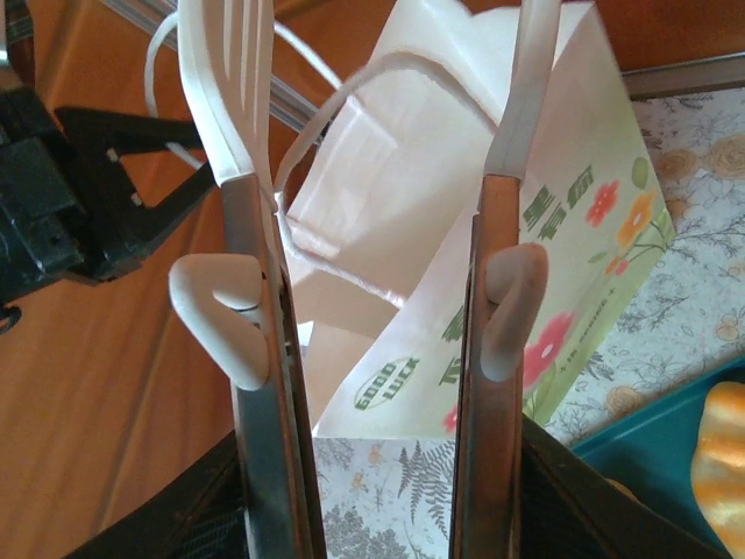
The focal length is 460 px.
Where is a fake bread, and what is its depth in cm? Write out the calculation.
Location: (717, 468)
Edges: (717, 384), (717, 535)
Span in pixels = 535 - 384 = 151 px
Physical span ~ 9.3 cm
Distance = focal length * physical span / span in pixels = 460 * 9.3 / 151 = 28.3 cm
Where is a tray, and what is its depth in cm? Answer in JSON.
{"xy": [645, 451], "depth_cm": 33.5}
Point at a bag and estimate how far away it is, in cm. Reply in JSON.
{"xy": [378, 360], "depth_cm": 19.9}
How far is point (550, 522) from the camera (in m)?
0.073
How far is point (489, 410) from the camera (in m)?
0.076
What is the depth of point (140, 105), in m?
0.557
